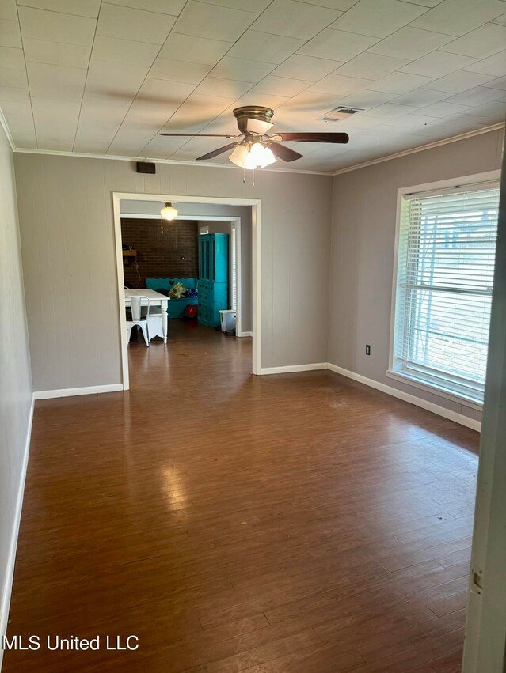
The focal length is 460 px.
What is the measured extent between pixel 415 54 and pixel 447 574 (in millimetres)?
2588

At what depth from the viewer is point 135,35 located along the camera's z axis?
213cm

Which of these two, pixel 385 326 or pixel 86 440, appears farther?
pixel 385 326

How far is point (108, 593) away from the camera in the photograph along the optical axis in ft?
6.79

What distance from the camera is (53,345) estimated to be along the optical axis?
477cm

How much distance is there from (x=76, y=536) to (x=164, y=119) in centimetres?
288

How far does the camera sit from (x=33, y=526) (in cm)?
258

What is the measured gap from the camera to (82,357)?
194 inches

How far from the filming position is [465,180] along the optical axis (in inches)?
153

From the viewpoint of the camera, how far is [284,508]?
109 inches

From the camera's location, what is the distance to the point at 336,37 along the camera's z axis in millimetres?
2177

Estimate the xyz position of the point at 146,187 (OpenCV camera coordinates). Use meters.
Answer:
(-1.15, -1.60, 4.92)

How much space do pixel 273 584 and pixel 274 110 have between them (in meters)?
2.98

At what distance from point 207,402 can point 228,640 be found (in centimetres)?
302

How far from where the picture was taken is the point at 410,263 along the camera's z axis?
15.3 feet

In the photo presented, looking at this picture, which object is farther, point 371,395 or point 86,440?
point 371,395

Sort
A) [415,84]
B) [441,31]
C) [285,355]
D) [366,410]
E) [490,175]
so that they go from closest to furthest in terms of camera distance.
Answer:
1. [441,31]
2. [415,84]
3. [490,175]
4. [366,410]
5. [285,355]

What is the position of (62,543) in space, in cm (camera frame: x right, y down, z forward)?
(-101, 110, 243)

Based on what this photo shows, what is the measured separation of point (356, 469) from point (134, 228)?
8946mm

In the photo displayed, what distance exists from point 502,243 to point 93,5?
2.10 meters

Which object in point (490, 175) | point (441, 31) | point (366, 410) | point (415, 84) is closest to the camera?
point (441, 31)

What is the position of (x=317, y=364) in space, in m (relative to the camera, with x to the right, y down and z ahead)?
(0.86, 0.37, 6.09)
